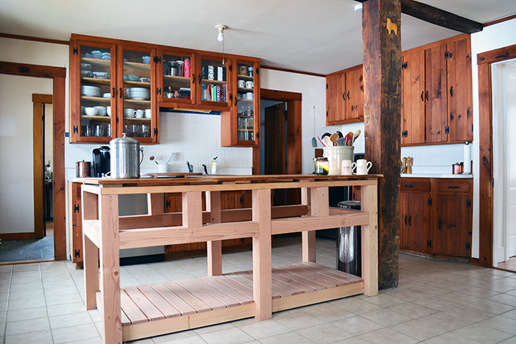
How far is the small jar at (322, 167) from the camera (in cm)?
315.2
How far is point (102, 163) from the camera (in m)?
4.41
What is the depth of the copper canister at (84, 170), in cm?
422.3
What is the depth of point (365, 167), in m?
2.97
